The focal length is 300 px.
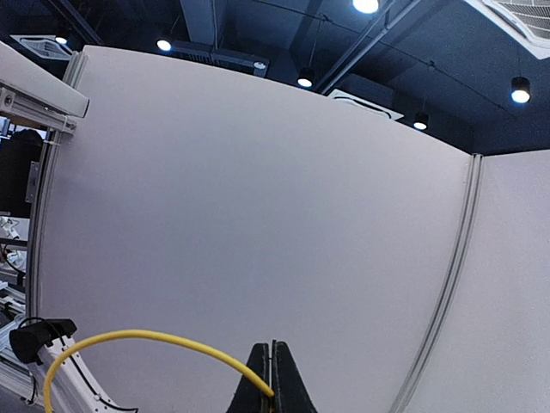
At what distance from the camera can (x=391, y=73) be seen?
3.543 meters

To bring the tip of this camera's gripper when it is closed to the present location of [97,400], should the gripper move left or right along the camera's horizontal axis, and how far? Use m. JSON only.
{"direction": "left", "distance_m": 0.277}

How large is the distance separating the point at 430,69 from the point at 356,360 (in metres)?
3.727

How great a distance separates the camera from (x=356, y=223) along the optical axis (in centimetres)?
64.6

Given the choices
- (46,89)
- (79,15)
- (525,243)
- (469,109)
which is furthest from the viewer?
(469,109)

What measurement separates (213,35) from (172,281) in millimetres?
3266

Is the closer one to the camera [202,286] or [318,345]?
[202,286]

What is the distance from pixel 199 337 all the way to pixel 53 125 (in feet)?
1.791

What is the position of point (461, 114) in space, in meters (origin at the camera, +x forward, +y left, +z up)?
(3.817, -3.038, 1.411)

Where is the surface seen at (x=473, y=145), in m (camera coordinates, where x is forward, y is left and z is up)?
(4.132, -3.474, 0.986)

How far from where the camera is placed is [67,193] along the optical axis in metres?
0.553

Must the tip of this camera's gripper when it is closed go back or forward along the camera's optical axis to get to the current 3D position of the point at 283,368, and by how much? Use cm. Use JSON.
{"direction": "back", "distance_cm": 1.9}

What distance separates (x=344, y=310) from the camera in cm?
65.5

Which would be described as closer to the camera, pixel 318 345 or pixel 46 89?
pixel 46 89

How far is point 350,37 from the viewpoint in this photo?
295.5cm

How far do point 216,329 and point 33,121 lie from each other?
1.842 ft

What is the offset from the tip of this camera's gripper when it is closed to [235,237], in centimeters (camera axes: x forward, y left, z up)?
(51.7, 6.8, -1.6)

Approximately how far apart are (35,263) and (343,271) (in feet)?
2.379

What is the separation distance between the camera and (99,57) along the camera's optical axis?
546 millimetres

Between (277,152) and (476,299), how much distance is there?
610mm

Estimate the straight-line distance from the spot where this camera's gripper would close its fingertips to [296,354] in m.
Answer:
0.633

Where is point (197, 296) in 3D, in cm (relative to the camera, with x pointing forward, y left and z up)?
(60.5, 15.3, -19.8)

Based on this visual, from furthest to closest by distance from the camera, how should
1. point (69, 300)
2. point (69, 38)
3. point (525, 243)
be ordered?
1. point (69, 38)
2. point (69, 300)
3. point (525, 243)

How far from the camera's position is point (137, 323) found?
588 millimetres

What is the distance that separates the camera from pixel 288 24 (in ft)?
9.946

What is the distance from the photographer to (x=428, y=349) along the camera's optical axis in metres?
0.679

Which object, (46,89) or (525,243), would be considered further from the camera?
(525,243)
